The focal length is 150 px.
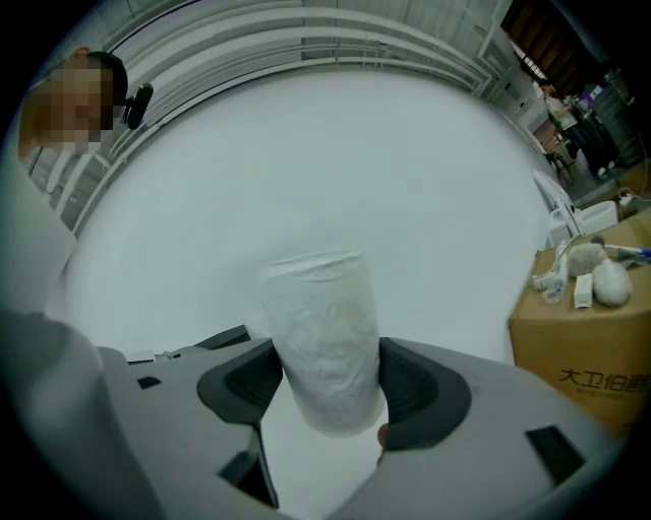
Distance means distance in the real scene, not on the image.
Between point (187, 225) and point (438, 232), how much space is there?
769 mm

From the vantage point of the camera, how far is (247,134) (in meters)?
0.476

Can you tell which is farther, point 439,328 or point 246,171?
point 246,171

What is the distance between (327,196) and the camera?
1.327ft

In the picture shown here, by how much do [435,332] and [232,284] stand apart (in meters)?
0.535

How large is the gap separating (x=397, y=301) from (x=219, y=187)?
620mm

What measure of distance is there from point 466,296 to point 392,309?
0.856 ft

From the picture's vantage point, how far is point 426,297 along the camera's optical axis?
1.164 ft

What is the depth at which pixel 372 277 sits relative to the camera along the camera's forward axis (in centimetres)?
35.9

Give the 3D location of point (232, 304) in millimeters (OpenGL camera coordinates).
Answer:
(-229, -106, -327)

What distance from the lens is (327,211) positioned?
1.291ft

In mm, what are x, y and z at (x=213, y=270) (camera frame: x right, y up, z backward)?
(-297, -28, -343)

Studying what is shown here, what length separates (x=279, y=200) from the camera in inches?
15.63

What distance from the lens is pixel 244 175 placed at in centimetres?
41.9

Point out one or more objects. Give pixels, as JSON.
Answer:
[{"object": "new roll", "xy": [323, 330]}]

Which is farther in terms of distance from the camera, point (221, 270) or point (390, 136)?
point (390, 136)

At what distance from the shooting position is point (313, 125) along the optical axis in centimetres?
49.1

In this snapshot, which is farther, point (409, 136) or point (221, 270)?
point (409, 136)
